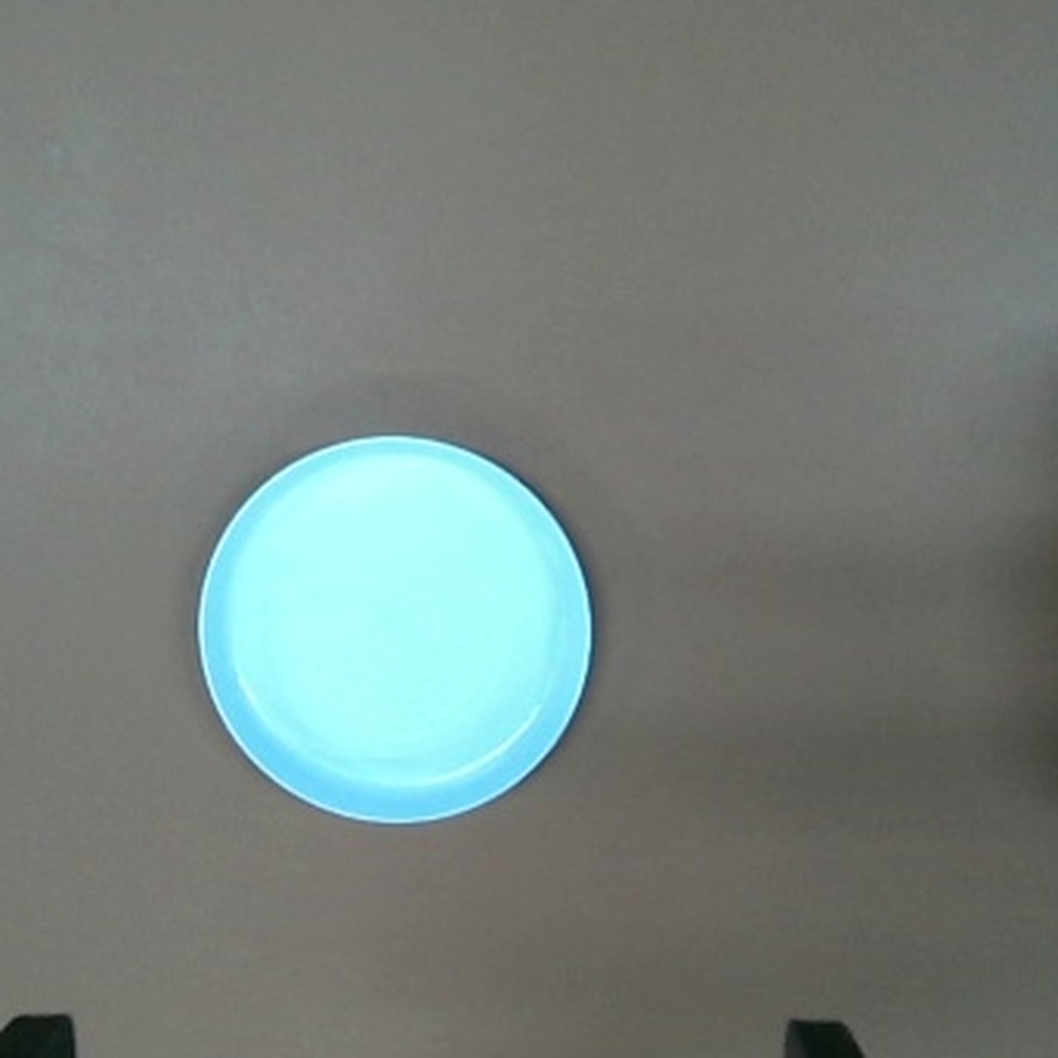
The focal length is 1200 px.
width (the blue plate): 18.7 cm.
